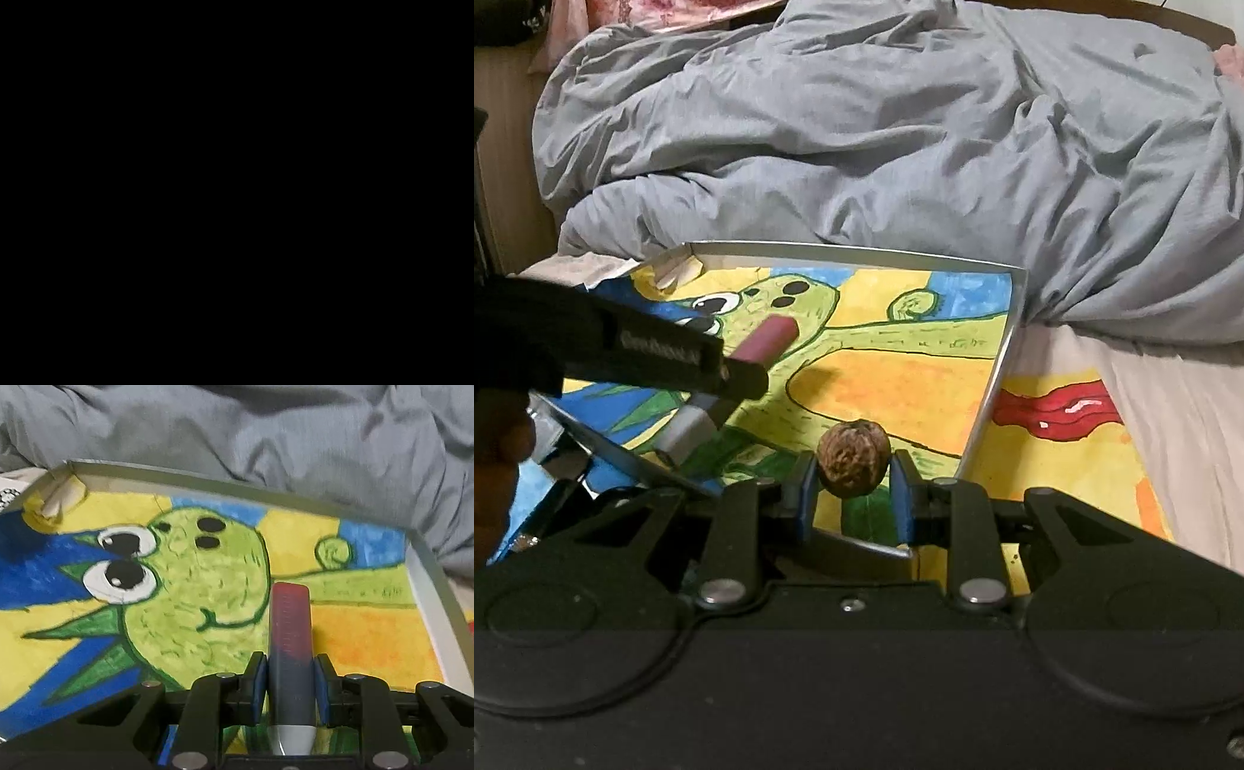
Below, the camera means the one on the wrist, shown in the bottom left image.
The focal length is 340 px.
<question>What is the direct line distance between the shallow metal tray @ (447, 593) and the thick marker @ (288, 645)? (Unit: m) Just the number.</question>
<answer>0.163</answer>
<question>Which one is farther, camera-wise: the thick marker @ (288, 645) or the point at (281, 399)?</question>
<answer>point at (281, 399)</answer>
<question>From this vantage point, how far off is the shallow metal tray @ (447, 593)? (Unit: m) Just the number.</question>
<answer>0.233</answer>
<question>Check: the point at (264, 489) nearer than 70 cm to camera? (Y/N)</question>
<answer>Y</answer>
